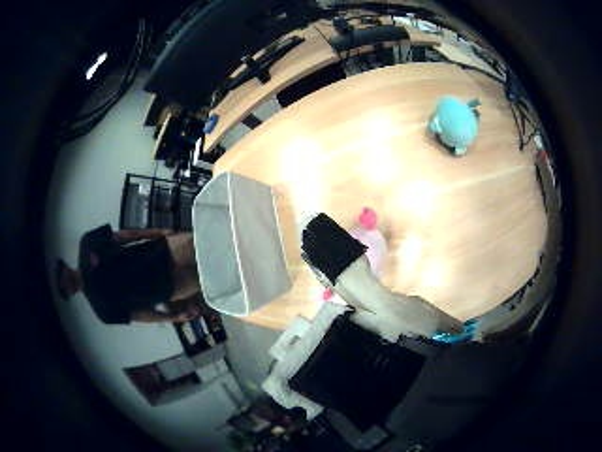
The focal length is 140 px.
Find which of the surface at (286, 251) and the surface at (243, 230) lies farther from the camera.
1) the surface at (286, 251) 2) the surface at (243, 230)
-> 1)
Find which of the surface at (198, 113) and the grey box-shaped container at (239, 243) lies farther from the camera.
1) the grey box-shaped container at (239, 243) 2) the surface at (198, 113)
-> 2)
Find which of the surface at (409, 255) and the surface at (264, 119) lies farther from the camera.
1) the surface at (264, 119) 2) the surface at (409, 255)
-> 1)
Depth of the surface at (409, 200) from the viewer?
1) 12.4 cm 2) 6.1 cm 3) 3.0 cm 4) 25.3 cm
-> 4)
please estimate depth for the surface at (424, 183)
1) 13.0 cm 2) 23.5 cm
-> 2)
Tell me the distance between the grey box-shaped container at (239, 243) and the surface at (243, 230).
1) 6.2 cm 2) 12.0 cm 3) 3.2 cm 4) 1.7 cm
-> 3)
